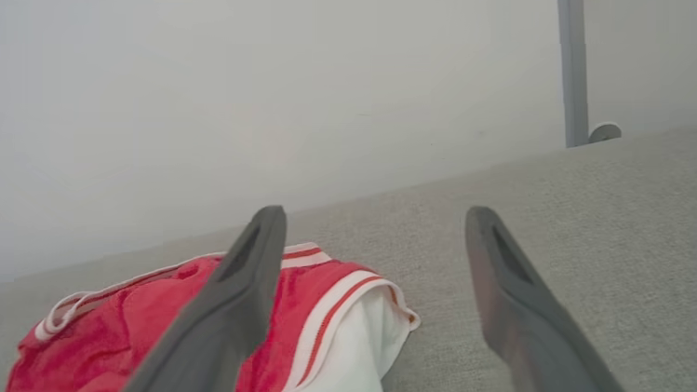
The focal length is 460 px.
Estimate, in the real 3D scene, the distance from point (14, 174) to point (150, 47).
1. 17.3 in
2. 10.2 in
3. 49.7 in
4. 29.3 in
2. 10.2 in
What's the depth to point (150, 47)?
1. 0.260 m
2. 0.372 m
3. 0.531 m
3. 0.531 m
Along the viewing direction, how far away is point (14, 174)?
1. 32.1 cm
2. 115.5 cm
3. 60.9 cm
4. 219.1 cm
3. 60.9 cm
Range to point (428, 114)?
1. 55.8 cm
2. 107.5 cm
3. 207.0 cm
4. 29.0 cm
1. 55.8 cm
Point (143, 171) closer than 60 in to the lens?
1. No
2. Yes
2. Yes
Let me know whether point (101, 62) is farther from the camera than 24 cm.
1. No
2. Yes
2. Yes
